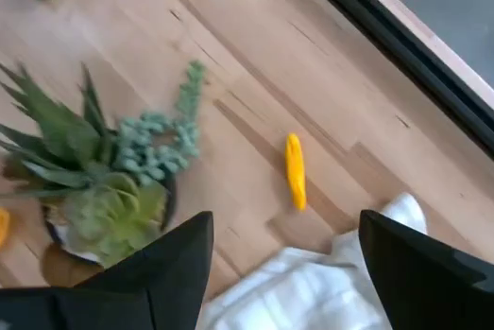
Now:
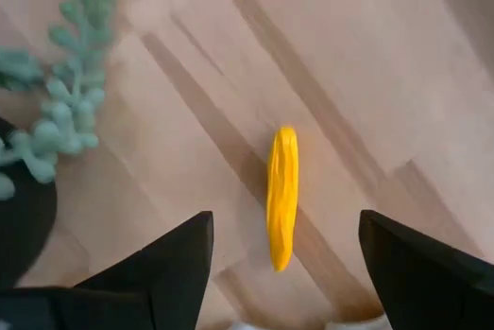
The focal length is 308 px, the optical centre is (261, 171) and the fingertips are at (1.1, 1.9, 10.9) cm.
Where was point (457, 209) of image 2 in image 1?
[389, 164]
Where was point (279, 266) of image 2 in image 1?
[299, 208]
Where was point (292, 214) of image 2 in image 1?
[302, 178]
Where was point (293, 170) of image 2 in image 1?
[299, 155]
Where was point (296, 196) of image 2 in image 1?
[302, 168]
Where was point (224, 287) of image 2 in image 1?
[270, 230]
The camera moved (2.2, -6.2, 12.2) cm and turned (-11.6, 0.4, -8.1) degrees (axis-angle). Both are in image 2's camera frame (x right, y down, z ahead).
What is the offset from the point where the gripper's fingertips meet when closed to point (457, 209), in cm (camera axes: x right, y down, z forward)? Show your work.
Match in image 1: (389, 164)
Lens distortion: small
Without the rotation = (389, 164) rotated by (11.6, -0.4, 8.1) degrees = (393, 119)
Shift in y = 119 − 209 = -90 px
Pixels from centre = 119 − 171 = -52 px
Depth = (focal length × move down − pixels from centre × move ahead) ÷ shift = (308 × (-6.2) − (-52) × 12.2) ÷ (-90) = (-1909.6 − (-634.4)) ÷ (-90) = -1275.2 ÷ (-90) = 14.2 cm
Right of the camera = (x − centre x) × depth ÷ focal length = (457 − 261) × 14.2 ÷ 308 = 9.0 cm
Down from the camera = (y − centre y) × depth ÷ focal length = (209 − 171) × 14.2 ÷ 308 = 1.8 cm
From the fingertips = (right, down, depth) − fingertips = (9.0, 1.8, 14.2) − (1.1, 1.9, 10.9) = (7.9, -0.1, 3.3) cm
Would the fingertips close on that exact spot? no
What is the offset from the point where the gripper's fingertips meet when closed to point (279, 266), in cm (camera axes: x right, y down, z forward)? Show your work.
Match in image 1: (299, 208)
Lens distortion: small
Without the rotation = (299, 208) rotated by (11.6, -0.4, 8.1) degrees = (295, 150)
Shift in y = 150 − 266 = -116 px
Pixels from centre = 150 − 171 = -21 px
Depth = (focal length × move down − pixels from centre × move ahead) ÷ shift = (308 × (-6.2) − (-21) × 12.2) ÷ (-116) = (-1909.6 − (-256.2)) ÷ (-116) = -1653.4 ÷ (-116) = 14.3 cm
Right of the camera = (x − centre x) × depth ÷ focal length = (279 − 261) × 14.3 ÷ 308 = 0.8 cm
Down from the camera = (y − centre y) × depth ÷ focal length = (266 − 171) × 14.3 ÷ 308 = 4.4 cm
From the fingertips = (right, down, depth) − fingertips = (0.8, 4.4, 14.3) − (1.1, 1.9, 10.9) = (-0.3, 2.5, 3.4) cm
Would the fingertips close on that exact spot? no
